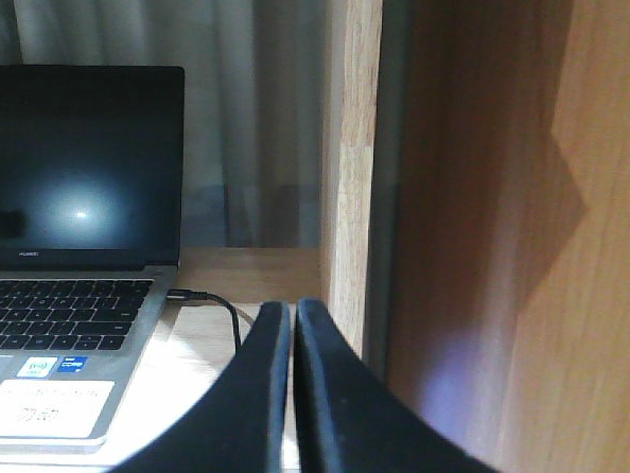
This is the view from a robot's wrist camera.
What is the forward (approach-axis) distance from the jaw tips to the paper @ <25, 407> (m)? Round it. 0.18 m ahead.
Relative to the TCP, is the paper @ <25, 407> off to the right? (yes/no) no
